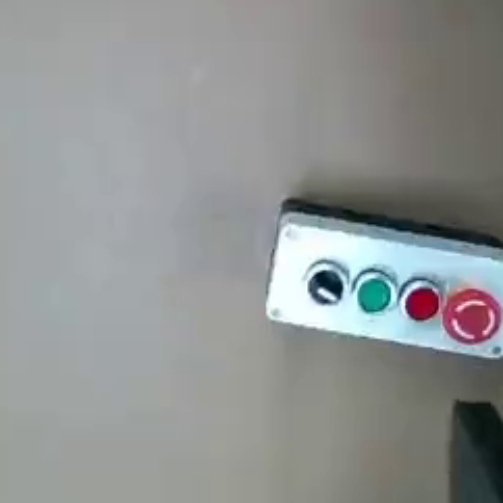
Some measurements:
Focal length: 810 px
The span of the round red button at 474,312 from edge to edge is 3.9 centimeters.
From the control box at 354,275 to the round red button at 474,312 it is 8.3 centimeters.
